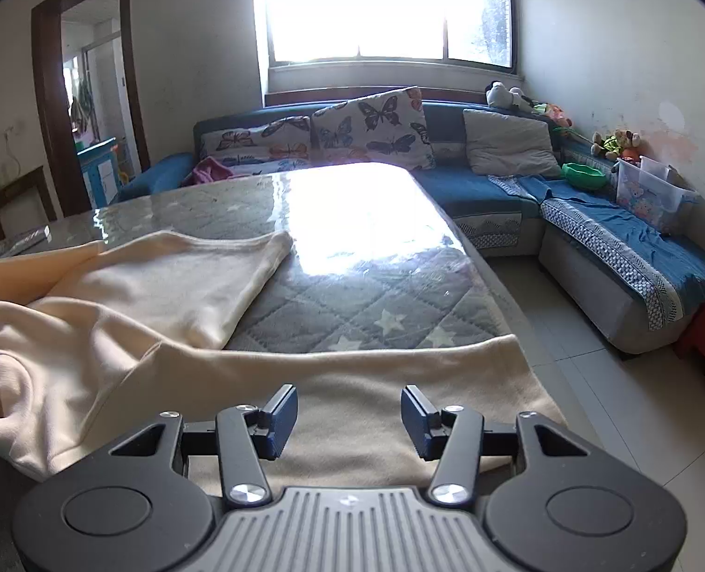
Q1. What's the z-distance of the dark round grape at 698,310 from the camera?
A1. No dark round grape in view.

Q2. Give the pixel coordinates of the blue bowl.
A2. No blue bowl visible.

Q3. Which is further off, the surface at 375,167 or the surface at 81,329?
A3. The surface at 375,167.

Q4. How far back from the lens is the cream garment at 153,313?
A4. 0.252 meters.

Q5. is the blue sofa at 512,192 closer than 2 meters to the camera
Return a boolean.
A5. True

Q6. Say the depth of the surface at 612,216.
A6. 1.294 meters.

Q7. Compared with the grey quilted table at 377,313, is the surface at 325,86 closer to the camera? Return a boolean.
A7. False

